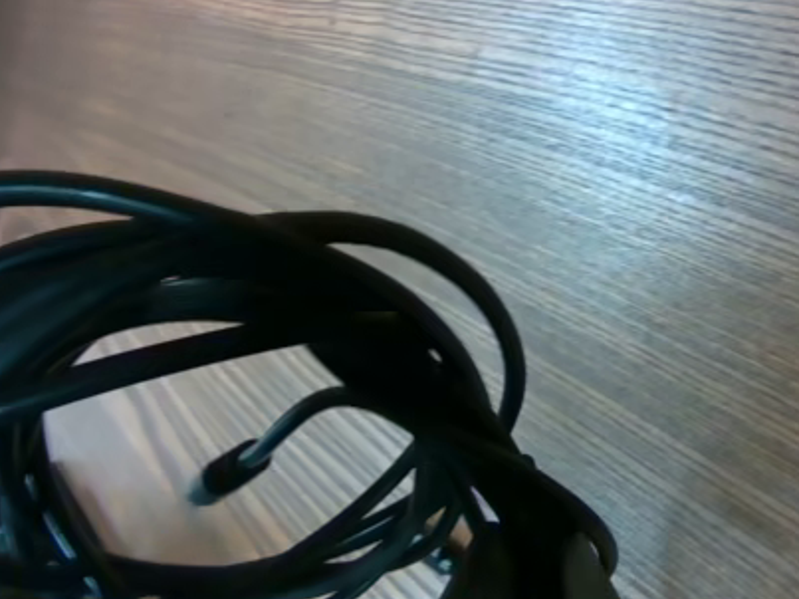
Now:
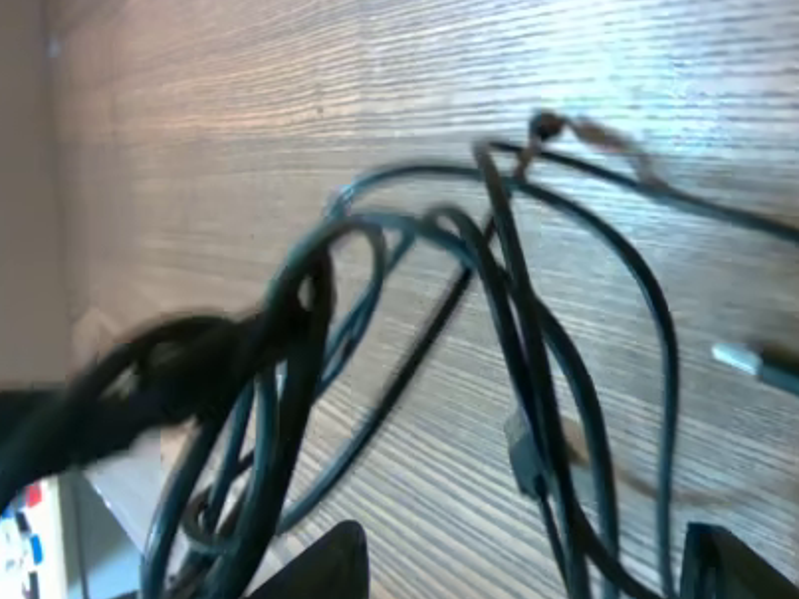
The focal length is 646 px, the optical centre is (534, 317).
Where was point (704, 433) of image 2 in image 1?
[655, 438]
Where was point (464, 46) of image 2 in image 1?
[510, 1]
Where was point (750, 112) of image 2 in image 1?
[784, 146]
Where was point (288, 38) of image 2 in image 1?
out of view
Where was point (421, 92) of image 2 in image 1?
[450, 34]
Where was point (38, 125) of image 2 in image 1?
out of view
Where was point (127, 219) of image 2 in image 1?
[74, 75]
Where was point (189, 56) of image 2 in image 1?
out of view
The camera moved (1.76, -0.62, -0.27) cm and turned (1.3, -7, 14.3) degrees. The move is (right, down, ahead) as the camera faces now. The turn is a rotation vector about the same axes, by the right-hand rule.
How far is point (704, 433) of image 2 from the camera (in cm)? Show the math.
Match in image 1: (655, 438)
Lens distortion: small
With the camera's turn undone = (655, 438) rotated by (-1.3, 7, -14.3) degrees = (768, 412)
Parallax in x = 768 - 704 = 64 px
Pixels from centre = 768 - 534 = 234 px
Depth = (focal length * move right - pixels from centre * move ahead) / parallax = (646 * 1.76 - 234 * (-0.27)) / 64 = (1136.96 - (-63.18)) / 64 = 1200.14 / 64 = 18.8 cm
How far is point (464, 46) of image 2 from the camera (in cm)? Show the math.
Match in image 1: (510, 1)
Lens distortion: small
With the camera's turn undone = (510, 1) rotated by (-1.3, 7, -14.3) degrees = (514, 26)
Parallax in x = 514 - 464 = 50 px
Pixels from centre = 514 - 534 = -20 px
Depth = (focal length * move right - pixels from centre * move ahead) / parallax = (646 * 1.76 - (-20) * (-0.27)) / 50 = (1136.96 - 5.4) / 50 = 1131.56 / 50 = 22.6 cm
